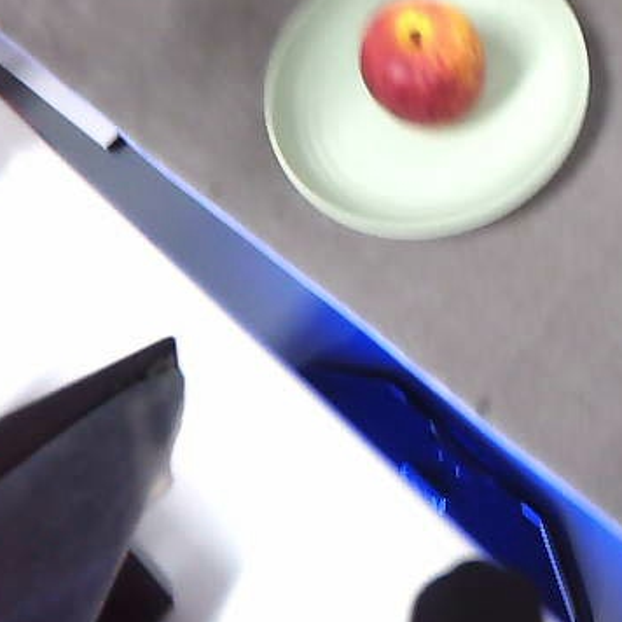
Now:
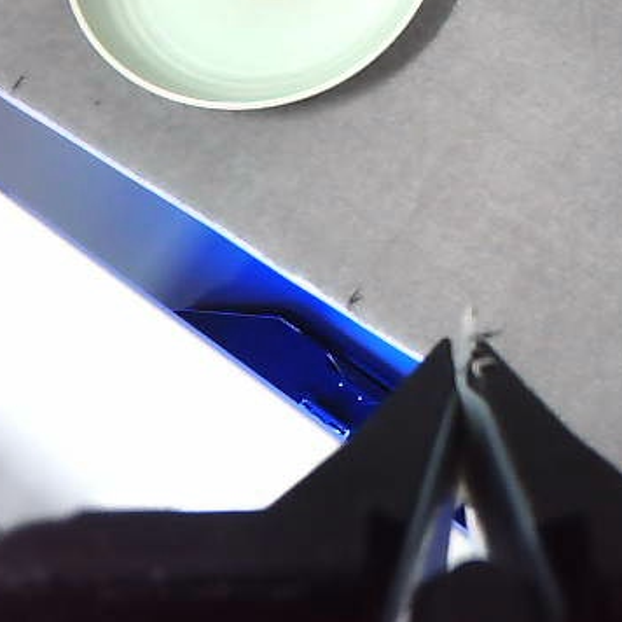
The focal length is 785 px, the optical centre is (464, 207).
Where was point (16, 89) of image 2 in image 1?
[215, 197]
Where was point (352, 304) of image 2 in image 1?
[481, 411]
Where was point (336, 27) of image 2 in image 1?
[486, 164]
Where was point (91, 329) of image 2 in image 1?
[257, 413]
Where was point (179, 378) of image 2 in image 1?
[327, 465]
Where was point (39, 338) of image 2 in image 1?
[213, 416]
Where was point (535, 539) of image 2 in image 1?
on the gripper
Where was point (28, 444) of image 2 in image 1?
[196, 510]
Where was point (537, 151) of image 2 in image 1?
out of view
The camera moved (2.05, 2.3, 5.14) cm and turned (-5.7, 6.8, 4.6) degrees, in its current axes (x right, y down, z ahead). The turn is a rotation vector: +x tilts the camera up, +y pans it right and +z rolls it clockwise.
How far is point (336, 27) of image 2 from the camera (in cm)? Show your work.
Same point in image 1: (486, 164)
Lens distortion: small
Corrected for the turn = (486, 164) rotated by (5.7, -6.8, -4.6) degrees = (386, 87)
Parallax in y = 87 - 27 = 60 px
Pixels from centre = 87 - 207 = -120 px
Depth = (focal length * move down - pixels from centre * move ahead) / parallax = (785 * 2.3 - (-120) * 5.14) / 60 = (1805.5 - (-616.8)) / 60 = 2422.3 / 60 = 40.4 cm
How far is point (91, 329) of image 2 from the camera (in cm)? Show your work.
Same point in image 1: (257, 413)
Lens distortion: small
Corrected for the turn = (257, 413) rotated by (5.7, -6.8, -4.6) degrees = (174, 357)
Parallax in x = 174 - 91 = 83 px
Pixels from centre = 174 - 464 = -290 px
Depth = (focal length * move right - pixels from centre * move ahead) / parallax = (785 * 2.05 - (-290) * 5.14) / 83 = (1609.25 - (-1490.6)) / 83 = 3099.85 / 83 = 37.3 cm
